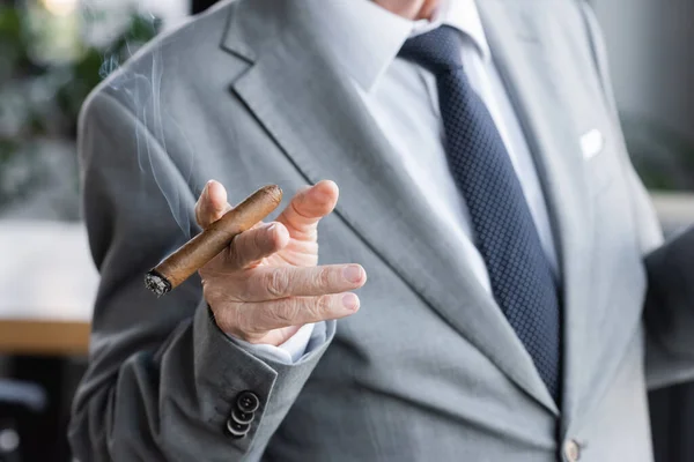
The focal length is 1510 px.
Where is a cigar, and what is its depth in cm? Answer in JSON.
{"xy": [212, 240], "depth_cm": 114.9}
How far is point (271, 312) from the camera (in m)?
1.19
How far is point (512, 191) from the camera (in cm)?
150.0
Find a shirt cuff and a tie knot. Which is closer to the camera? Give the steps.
Shirt cuff: pixel (281, 350), depth: about 130.4 cm
Tie knot: pixel (435, 50), depth: about 148.7 cm
Comparison: 130.4 < 148.7
Closer: shirt cuff
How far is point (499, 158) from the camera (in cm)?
150.0
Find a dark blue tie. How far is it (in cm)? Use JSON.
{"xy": [496, 206], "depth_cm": 146.4}
